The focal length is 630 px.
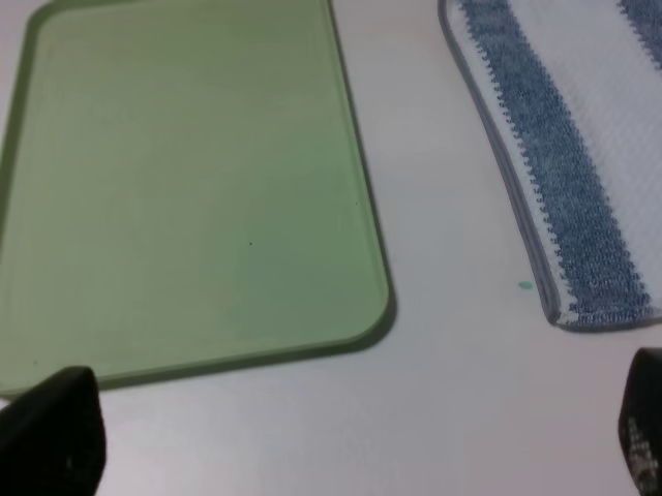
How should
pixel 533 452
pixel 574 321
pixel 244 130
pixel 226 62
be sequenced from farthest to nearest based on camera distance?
1. pixel 226 62
2. pixel 244 130
3. pixel 574 321
4. pixel 533 452

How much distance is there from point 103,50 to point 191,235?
220mm

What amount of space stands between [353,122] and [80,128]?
0.213 meters

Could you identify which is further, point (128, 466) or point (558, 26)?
point (558, 26)

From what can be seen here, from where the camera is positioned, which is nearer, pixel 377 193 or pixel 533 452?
pixel 533 452

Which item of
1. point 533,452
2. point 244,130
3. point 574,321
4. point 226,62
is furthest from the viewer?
point 226,62

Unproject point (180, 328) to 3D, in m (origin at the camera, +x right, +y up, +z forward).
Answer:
(-0.093, -0.052, 0.394)

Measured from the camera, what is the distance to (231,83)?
51.4cm

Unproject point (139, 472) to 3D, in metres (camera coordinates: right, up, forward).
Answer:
(-0.104, -0.125, 0.348)

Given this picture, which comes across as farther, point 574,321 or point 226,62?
point 226,62

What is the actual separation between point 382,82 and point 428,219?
139 mm

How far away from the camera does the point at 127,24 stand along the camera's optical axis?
56.3cm

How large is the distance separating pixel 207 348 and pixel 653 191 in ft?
1.026

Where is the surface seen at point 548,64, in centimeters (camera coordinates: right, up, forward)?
(16.9, 13.9, 48.8)

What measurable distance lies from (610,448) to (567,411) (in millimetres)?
28

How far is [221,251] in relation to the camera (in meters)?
0.424

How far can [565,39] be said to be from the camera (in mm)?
513

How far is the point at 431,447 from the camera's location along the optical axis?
34.7 cm

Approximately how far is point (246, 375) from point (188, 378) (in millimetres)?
35

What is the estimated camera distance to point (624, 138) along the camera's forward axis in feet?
1.495

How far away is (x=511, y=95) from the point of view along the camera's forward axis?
1.535ft

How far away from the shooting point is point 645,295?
1.252 feet

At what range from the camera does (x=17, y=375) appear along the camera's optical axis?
0.383 m
